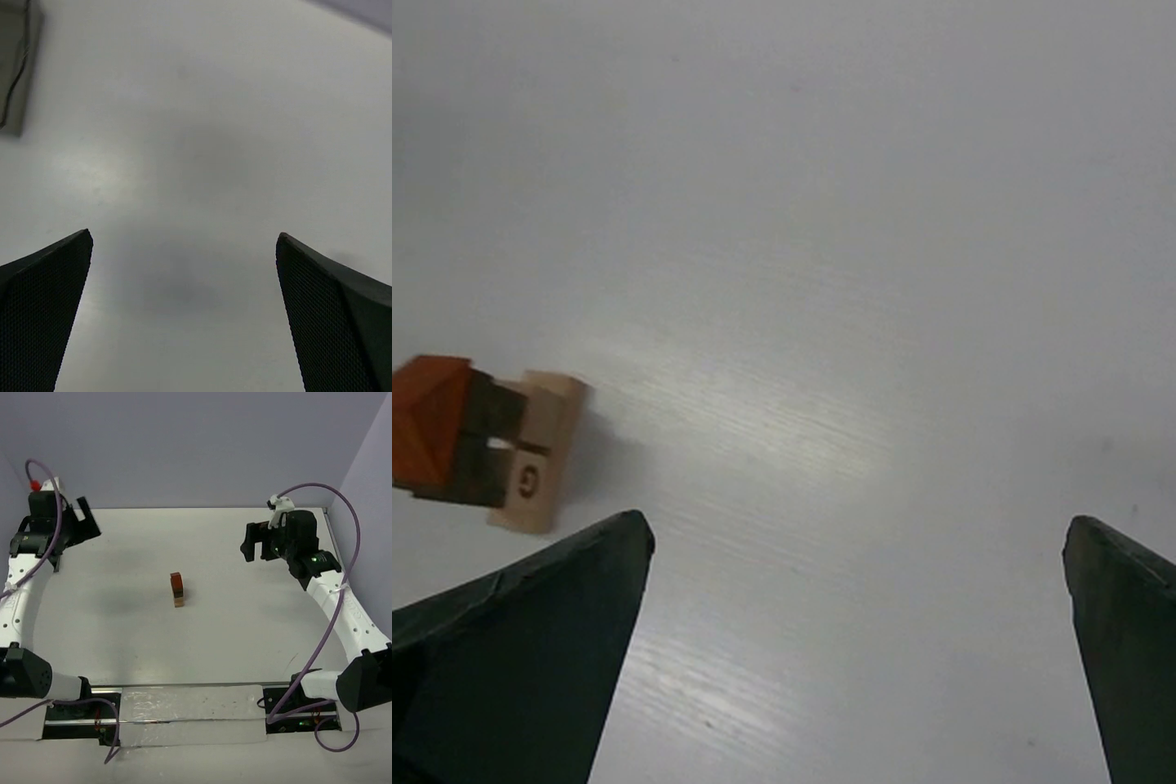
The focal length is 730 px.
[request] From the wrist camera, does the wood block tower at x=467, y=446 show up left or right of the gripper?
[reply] Left
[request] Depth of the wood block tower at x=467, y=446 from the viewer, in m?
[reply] Around 0.338m
